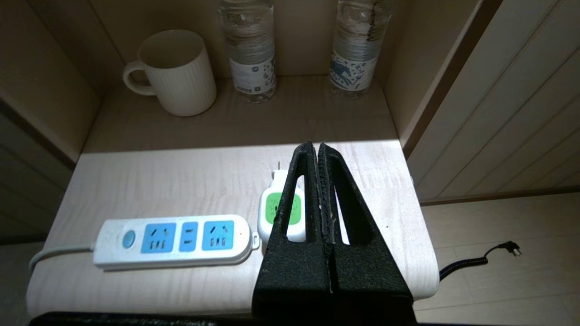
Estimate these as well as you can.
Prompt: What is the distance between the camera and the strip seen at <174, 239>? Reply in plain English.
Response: The camera sees the strip seen at <174, 239> at a depth of 33.5 centimeters.

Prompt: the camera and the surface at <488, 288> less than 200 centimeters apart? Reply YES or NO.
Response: YES

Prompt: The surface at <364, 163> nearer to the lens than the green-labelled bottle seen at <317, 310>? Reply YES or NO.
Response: I can't find the green-labelled bottle in this picture.

